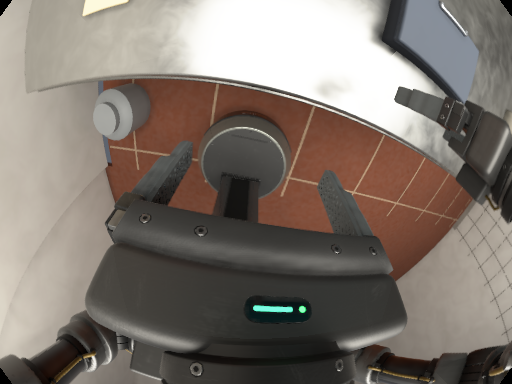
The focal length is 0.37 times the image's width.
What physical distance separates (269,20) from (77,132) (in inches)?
55.30

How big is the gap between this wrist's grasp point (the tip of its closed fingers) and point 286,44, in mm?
200

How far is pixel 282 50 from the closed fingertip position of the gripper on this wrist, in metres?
0.194

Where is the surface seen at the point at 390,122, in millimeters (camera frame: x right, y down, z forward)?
(248, -128, 266)

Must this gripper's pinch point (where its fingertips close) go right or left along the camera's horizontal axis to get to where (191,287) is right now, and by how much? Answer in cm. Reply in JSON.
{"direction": "left", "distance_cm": 2.0}

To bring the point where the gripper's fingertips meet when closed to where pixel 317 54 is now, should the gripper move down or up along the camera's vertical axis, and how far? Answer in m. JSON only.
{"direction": "up", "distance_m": 0.180}

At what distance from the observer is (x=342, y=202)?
0.385 ft

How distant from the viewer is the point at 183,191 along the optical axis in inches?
57.49

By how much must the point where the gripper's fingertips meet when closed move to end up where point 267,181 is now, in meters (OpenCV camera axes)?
(0.064, -0.039, 0.932)

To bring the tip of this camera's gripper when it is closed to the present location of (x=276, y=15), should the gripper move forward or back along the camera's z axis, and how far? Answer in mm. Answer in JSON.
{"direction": "forward", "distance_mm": 27}

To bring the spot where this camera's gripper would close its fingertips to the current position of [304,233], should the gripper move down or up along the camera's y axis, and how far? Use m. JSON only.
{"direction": "down", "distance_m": 0.038}

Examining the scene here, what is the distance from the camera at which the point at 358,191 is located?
4.700 ft

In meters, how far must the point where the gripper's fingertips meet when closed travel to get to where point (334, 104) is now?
0.202

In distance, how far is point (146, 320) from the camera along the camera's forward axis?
3.2 centimetres

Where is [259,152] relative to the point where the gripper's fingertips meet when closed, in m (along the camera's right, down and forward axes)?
(0.016, -0.186, 0.820)

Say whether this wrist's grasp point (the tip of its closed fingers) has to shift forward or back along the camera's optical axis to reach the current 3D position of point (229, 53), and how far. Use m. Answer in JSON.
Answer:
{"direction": "forward", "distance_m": 0.065}

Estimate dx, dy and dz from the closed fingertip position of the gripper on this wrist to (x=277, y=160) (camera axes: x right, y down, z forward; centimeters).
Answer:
(11.4, -14.9, 84.7)

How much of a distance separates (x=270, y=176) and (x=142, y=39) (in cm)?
92.7

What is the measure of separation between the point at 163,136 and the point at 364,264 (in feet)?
4.492

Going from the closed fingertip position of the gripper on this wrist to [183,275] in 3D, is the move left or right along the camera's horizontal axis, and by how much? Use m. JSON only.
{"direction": "left", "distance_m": 0.022}
